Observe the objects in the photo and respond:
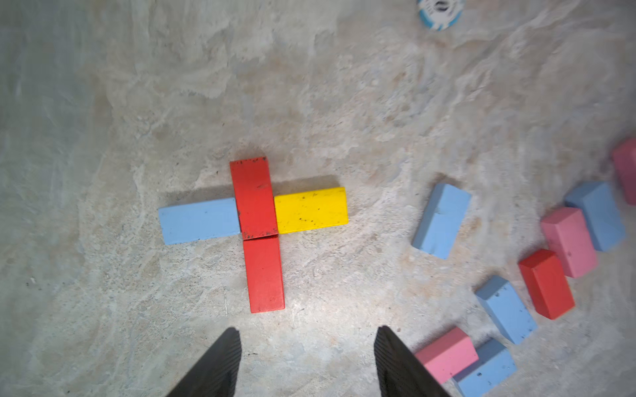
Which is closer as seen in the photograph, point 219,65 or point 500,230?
point 219,65

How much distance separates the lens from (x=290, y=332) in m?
0.206

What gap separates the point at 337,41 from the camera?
17.9cm

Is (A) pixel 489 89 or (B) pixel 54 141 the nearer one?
(B) pixel 54 141

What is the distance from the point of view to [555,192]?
21.5 cm

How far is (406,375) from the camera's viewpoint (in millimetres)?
65

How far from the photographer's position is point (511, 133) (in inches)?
7.99

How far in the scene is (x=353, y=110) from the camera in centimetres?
18.7

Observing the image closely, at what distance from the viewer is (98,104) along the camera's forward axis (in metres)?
0.170

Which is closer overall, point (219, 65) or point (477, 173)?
point (219, 65)

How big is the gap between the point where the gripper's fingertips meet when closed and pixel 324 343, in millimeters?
136

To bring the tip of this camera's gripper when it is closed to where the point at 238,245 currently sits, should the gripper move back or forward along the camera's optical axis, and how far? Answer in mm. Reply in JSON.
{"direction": "forward", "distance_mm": 98}

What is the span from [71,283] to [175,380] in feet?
0.389

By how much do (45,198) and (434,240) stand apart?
32.1cm

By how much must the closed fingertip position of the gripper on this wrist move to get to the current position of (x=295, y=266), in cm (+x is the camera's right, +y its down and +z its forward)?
(-1.2, -0.1, 10.5)

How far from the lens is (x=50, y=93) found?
166 mm

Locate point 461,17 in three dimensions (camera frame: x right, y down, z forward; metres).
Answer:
(0.128, -0.150, 0.186)

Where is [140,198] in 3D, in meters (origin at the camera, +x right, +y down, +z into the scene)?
(-0.137, -0.008, 0.181)

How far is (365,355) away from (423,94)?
0.233 metres

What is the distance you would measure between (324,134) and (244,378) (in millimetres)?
221

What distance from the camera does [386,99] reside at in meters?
0.188

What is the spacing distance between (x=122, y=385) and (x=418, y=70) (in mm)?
366

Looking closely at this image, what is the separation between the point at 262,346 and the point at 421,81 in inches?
10.33

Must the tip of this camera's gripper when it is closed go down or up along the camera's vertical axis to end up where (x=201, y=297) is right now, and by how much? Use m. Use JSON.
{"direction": "down", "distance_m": 0.023}

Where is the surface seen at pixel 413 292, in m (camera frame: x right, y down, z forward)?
(0.102, 0.077, 0.214)
